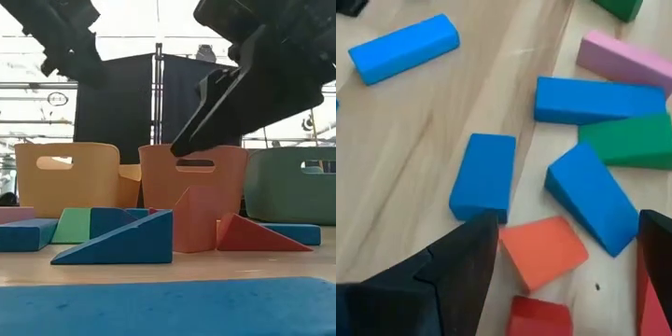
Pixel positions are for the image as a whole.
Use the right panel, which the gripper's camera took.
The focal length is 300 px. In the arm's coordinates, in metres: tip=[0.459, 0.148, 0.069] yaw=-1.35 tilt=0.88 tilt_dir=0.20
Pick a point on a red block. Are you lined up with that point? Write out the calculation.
Red block: at (539, 316)
Spot straight below the gripper: (559, 252)
Offset right in the image ≈ -0.010 m
Offset up in the image ≈ -0.028 m
Image right, in the arm's axes = (cos(yaw), sin(yaw)) = (cos(-1.35), sin(-1.35)) = (0.219, -0.976)
Image up, in the arm's axes = (-sin(yaw), cos(yaw)) = (0.976, 0.219)
Move = offset right × image right + offset up × image up = -0.010 × (0.219, -0.976) + (-0.028) × (0.976, 0.219) = (-0.030, 0.004) m
New position = tip + move = (0.459, 0.148) + (-0.030, 0.004) = (0.429, 0.152) m
Length of the move = √((-0.030)² + 0.004²) = 0.030 m
Lined up (within 0.02 m)? 0.030 ≥ 0.02, so no
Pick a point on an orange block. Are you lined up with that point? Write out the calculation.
Orange block: at (543, 251)
Spot straight below the gripper: (559, 252)
Offset right in the image ≈ -0.008 m
Offset up in the image ≈ -0.001 m
Image right, in the arm's axes = (cos(yaw), sin(yaw)) = (cos(-1.35), sin(-1.35)) = (0.219, -0.976)
Image up, in the arm's axes = (-sin(yaw), cos(yaw)) = (0.976, 0.219)
Move = offset right × image right + offset up × image up = -0.008 × (0.219, -0.976) + (-0.001) × (0.976, 0.219) = (-0.003, 0.008) m
New position = tip + move = (0.459, 0.148) + (-0.003, 0.008) = (0.456, 0.156) m
Length of the move = √((-0.003)² + 0.008²) = 0.009 m
Lined up (within 0.02 m)? 0.009 < 0.02, so yes
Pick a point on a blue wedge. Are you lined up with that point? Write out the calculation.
Blue wedge: at (593, 198)
Spot straight below the gripper: (559, 252)
Offset right in the image ≈ 0.020 m
Offset up in the image ≈ 0.032 m
Image right, in the arm's axes = (cos(yaw), sin(yaw)) = (cos(-1.35), sin(-1.35)) = (0.219, -0.976)
Image up, in the arm's axes = (-sin(yaw), cos(yaw)) = (0.976, 0.219)
Move = offset right × image right + offset up × image up = 0.020 × (0.219, -0.976) + 0.032 × (0.976, 0.219) = (0.036, -0.013) m
New position = tip + move = (0.459, 0.148) + (0.036, -0.013) = (0.495, 0.135) m
Length of the move = √(0.036² + (-0.013)²) = 0.038 m
Lined up (within 0.02 m)? 0.038 ≥ 0.02, so no
